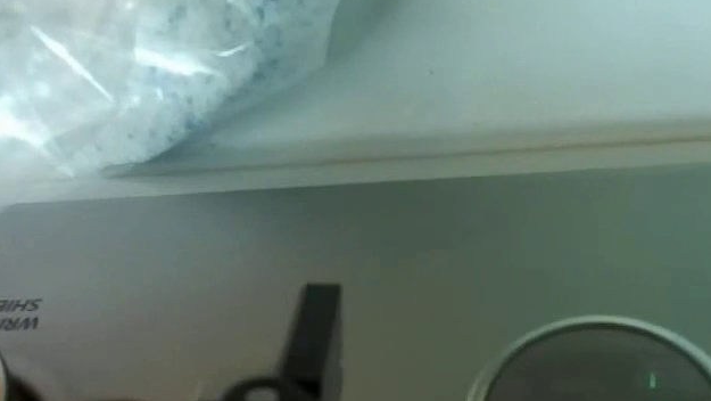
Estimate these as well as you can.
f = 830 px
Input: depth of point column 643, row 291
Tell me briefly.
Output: Close to 19.0 cm.
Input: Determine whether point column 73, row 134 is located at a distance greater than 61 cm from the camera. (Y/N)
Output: N
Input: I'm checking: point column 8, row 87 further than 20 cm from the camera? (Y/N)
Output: Y
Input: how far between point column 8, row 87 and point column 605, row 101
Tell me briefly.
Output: It comes to 18.2 cm.
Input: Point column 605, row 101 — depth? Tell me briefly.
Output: I'd estimate 24.8 cm.
